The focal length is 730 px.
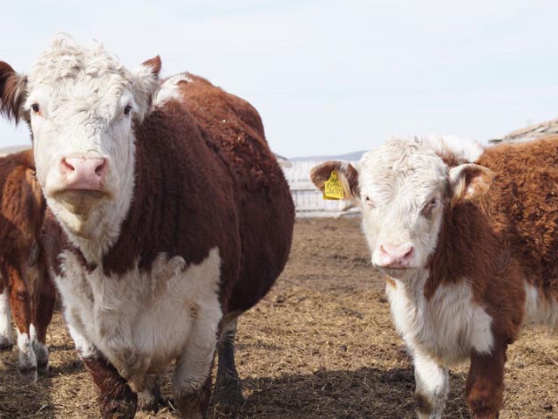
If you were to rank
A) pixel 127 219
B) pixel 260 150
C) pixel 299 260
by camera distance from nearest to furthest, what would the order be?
pixel 127 219 → pixel 260 150 → pixel 299 260

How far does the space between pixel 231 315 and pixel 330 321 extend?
319 cm

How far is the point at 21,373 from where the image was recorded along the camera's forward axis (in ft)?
19.9

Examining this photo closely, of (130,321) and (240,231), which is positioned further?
(240,231)

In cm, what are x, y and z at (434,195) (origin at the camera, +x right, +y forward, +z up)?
(90, 425, 8)

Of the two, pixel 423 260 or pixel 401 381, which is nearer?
pixel 423 260

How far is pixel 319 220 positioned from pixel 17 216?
1318 centimetres

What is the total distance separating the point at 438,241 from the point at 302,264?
7882mm

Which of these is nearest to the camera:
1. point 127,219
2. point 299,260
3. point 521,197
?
point 127,219

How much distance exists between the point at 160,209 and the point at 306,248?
10014 millimetres

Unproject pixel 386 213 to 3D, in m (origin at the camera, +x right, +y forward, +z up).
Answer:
(0.61, 4.14, -0.02)

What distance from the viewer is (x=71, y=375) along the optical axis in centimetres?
630

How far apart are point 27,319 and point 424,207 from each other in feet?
12.5

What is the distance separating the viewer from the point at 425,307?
4.42 meters

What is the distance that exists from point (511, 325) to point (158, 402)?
2632 millimetres

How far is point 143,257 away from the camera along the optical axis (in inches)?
149

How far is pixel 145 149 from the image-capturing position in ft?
12.9

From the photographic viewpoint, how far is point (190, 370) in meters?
4.02

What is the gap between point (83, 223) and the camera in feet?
11.4

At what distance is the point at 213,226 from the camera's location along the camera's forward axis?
4033mm

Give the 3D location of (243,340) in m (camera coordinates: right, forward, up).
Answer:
(-0.35, 7.23, -1.29)

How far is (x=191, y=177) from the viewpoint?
407cm

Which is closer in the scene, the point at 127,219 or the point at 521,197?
the point at 127,219
